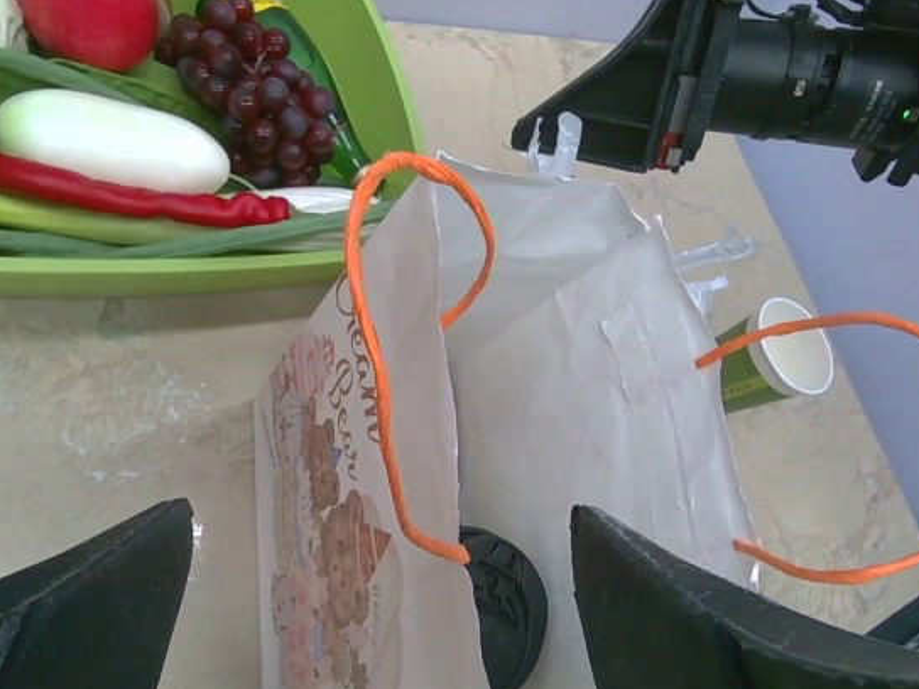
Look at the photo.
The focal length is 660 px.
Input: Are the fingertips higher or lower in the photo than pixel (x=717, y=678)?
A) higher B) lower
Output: A
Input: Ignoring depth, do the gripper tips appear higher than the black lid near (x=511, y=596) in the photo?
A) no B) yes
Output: B
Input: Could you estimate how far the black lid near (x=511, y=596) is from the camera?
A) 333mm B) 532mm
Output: A
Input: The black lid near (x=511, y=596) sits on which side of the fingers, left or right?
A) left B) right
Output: B
